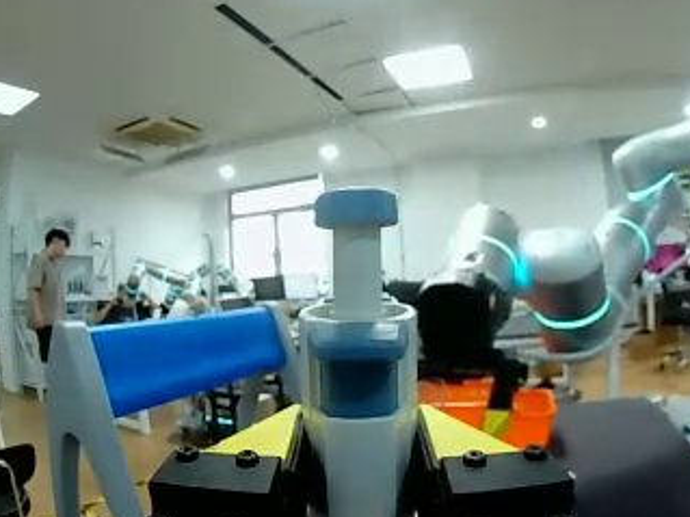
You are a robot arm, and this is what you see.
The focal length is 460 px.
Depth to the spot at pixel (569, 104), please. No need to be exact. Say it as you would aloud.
three hundred ninety centimetres
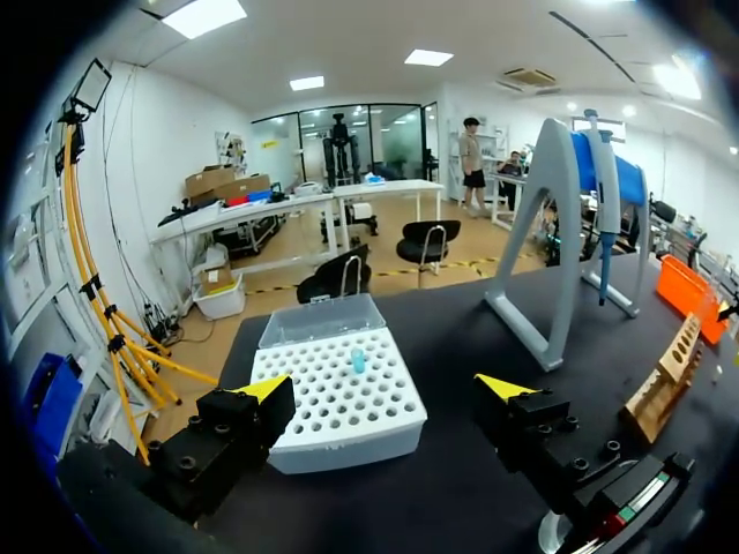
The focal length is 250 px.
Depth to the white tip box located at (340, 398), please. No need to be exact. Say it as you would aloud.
sixteen centimetres
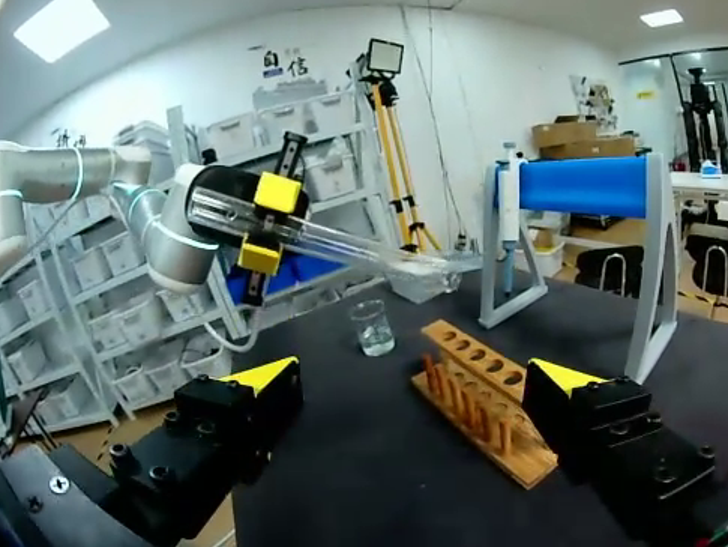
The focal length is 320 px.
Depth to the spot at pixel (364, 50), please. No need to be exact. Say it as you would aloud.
two hundred twenty-two centimetres
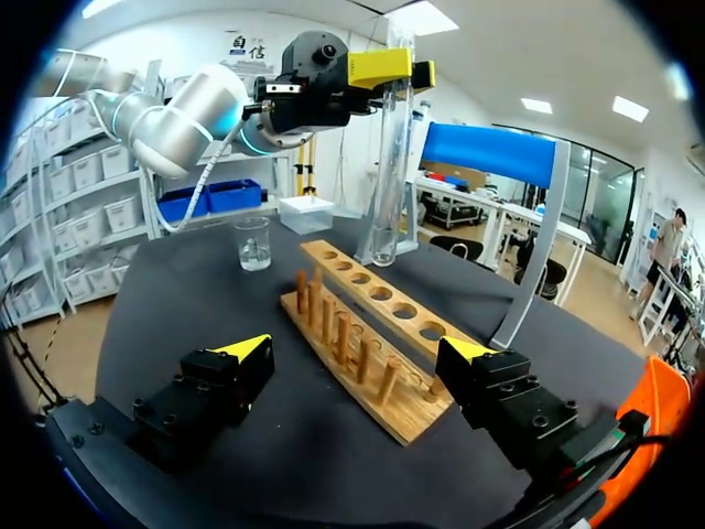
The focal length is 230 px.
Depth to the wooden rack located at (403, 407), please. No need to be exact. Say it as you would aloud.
seventeen centimetres
